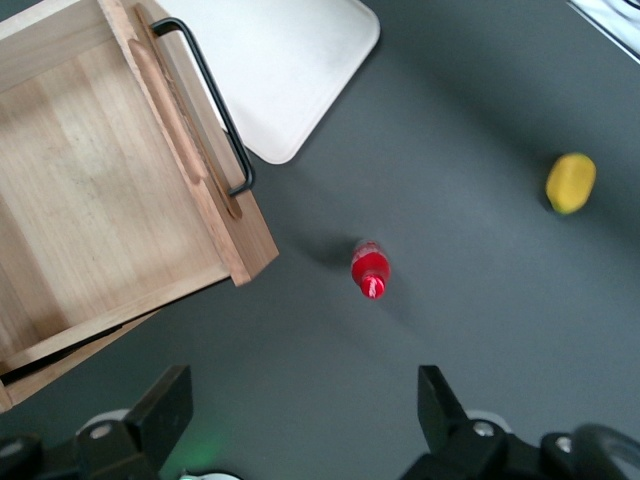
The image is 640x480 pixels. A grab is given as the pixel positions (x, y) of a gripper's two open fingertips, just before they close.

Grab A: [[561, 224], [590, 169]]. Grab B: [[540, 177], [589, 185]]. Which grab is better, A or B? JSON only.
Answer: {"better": "B", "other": "slips"}

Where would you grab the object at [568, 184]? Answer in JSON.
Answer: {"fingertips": [[539, 175], [589, 193]]}

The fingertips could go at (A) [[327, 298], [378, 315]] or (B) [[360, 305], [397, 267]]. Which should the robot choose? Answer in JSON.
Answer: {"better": "B", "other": "misses"}

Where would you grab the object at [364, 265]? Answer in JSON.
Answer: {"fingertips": [[349, 264], [399, 287]]}

